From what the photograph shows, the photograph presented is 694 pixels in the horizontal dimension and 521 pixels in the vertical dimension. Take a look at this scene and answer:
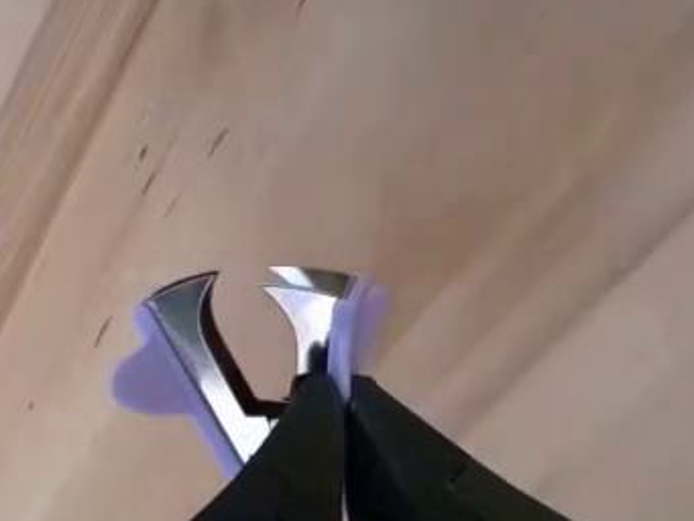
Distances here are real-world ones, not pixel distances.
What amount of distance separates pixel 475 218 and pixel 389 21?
4.3 centimetres

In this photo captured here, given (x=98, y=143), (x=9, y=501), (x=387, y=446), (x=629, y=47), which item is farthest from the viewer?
(x=9, y=501)

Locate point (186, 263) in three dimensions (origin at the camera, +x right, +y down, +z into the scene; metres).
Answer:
(-0.039, 0.001, 0.156)

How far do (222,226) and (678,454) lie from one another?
11.0 centimetres

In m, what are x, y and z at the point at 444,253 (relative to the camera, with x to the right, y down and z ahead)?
(0.020, -0.001, 0.143)

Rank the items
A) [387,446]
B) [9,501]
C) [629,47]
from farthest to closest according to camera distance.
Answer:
1. [9,501]
2. [629,47]
3. [387,446]

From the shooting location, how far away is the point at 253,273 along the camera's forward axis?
0.153 m

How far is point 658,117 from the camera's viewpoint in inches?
5.05

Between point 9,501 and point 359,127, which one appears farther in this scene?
point 9,501

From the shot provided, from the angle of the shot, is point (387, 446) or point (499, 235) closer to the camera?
point (387, 446)

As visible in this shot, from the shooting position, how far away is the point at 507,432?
0.491 ft

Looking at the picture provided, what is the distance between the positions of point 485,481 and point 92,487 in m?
0.146

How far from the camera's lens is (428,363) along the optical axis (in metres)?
0.150

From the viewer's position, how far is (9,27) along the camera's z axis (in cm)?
15.1

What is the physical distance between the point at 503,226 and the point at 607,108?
1.13 inches

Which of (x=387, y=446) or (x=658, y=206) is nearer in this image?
(x=387, y=446)

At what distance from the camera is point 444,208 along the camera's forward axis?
14.1 cm

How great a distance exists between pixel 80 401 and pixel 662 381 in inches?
5.61

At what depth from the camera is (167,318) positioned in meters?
0.127

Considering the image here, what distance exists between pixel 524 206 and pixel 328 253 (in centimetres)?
4.2

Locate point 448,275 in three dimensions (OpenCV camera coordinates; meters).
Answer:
(0.021, 0.003, 0.144)

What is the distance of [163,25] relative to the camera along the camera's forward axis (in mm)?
143

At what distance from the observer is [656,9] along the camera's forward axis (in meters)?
0.124
